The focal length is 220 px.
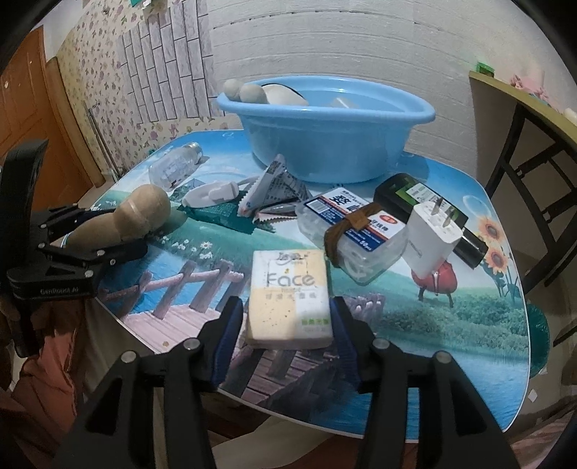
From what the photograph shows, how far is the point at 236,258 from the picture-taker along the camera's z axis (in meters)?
0.170

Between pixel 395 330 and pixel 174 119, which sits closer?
pixel 395 330

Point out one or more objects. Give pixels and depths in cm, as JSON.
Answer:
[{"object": "dark green packet", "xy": [220, 213], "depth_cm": 19.4}, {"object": "white plug", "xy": [433, 235], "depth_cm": 12.3}, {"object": "plastic box", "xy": [352, 235], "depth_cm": 13.9}, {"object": "blue basin", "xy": [325, 134], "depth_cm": 16.1}, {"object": "tissue pack", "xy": [290, 292], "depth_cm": 12.3}, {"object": "tabletop", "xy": [469, 310], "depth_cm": 12.3}]

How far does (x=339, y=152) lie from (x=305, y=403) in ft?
0.621

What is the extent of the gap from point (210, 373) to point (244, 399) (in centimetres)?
5.9

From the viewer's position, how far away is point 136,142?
1045mm

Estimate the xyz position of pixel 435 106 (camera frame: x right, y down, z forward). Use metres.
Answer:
(0.473, -0.434, 0.484)

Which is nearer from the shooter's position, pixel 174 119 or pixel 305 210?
pixel 305 210

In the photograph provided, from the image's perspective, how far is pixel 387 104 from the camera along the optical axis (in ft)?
0.821

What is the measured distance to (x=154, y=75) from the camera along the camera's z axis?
66.9 centimetres

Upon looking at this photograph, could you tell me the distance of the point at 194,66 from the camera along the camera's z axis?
0.622m

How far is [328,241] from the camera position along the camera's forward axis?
14.2cm

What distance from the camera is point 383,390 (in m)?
0.052

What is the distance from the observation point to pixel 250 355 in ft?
0.395

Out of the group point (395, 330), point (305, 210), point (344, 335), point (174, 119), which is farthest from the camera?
point (174, 119)

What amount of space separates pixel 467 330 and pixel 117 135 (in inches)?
69.71

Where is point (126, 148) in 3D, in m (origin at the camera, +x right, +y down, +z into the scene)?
(-1.081, -0.644, 1.110)

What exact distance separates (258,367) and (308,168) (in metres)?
0.174
